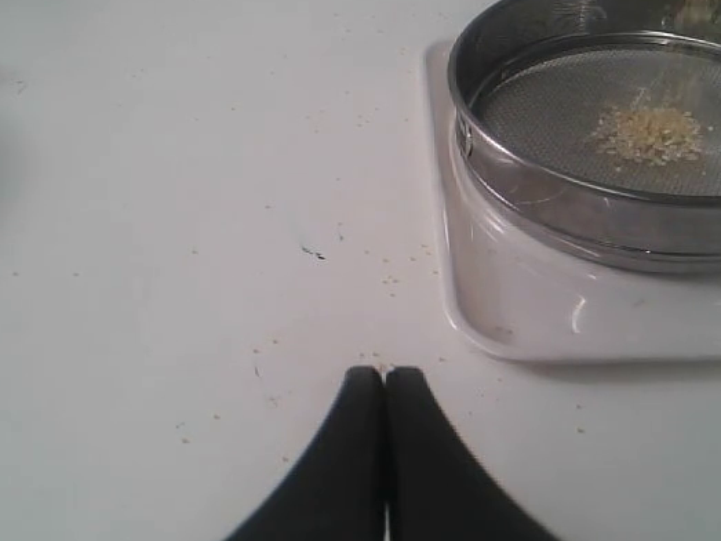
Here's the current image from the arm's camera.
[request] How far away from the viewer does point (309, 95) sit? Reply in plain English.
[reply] In camera coordinates, point (309, 95) has a depth of 42.3 centimeters.
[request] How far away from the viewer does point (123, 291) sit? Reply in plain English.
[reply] In camera coordinates, point (123, 291) has a depth of 31.6 centimeters.
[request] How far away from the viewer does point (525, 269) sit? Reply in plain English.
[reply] In camera coordinates, point (525, 269) has a depth of 31.1 centimeters.
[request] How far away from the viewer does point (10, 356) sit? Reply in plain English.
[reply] In camera coordinates, point (10, 356) has a depth of 29.4 centimeters.
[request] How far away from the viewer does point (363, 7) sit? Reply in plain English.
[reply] In camera coordinates, point (363, 7) has a depth of 50.1 centimeters.
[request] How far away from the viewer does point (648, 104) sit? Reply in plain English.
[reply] In camera coordinates, point (648, 104) has a depth of 38.2 centimeters.
